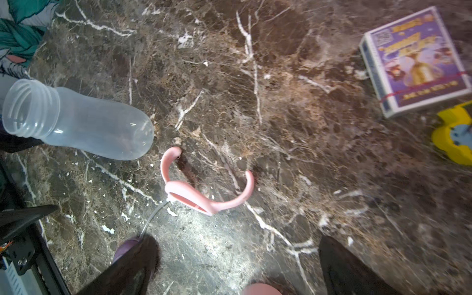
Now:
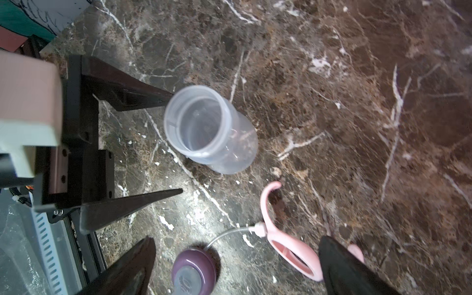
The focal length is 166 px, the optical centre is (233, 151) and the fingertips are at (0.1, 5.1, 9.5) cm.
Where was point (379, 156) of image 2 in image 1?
[247, 87]
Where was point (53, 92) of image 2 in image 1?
out of view
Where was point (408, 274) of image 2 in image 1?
[301, 175]
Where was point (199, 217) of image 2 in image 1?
[131, 211]
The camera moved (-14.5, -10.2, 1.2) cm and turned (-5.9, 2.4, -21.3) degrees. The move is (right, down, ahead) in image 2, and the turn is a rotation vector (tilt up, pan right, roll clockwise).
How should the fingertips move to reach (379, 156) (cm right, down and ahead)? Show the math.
Match in image 1: (247, 87)
Lens distortion: small
With the camera's turn undone = (247, 87) rotated by (5.9, -2.4, 21.3) degrees = (267, 76)
Shift in x = 267 - 379 = -112 px
Pixels from centre = 267 - 233 = 34 px
Depth = (focal length * move right - pixels from centre * move ahead) / shift = (166 * (-14.5) - 34 * 1.2) / (-112) = (-2407 - 40.8) / (-112) = -2447.8 / (-112) = 21.9 cm
Right of the camera = (x - centre x) * depth / focal length = (379 - 233) * 21.9 / 166 = 19.3 cm
Down from the camera = (y - centre y) * depth / focal length = (156 - 151) * 21.9 / 166 = 0.7 cm
Offset = (right, down, depth) - fingertips = (19.3, 0.7, 21.9) - (0.1, 5.1, 9.5) = (19.2, -4.4, 12.4) cm
Between the fingers? no
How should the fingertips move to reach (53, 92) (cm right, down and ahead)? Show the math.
Match in image 1: out of view, so can't triangulate
Depth by eye ≈ 7.9 cm
Right of the camera = (x - centre x) * depth / focal length = (53 - 233) * 7.9 / 166 = -8.6 cm
Down from the camera = (y - centre y) * depth / focal length = (92 - 151) * 7.9 / 166 = -2.8 cm
Offset = (right, down, depth) - fingertips = (-8.6, -2.8, 7.9) - (0.1, 5.1, 9.5) = (-8.7, -7.9, -1.6) cm
Between the fingers? no
